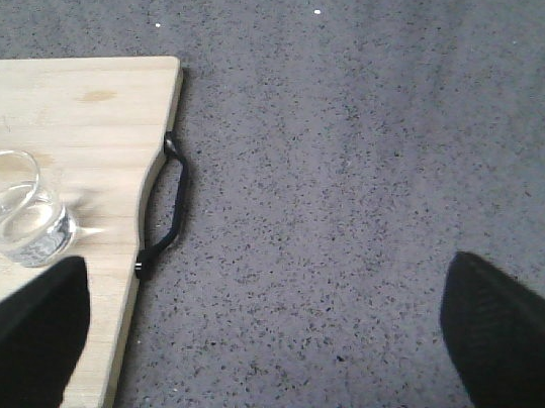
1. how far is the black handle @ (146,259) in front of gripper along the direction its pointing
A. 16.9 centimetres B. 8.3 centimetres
A
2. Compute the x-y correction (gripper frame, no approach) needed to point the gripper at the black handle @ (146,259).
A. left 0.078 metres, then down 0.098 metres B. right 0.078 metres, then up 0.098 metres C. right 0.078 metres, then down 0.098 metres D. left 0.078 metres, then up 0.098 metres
A
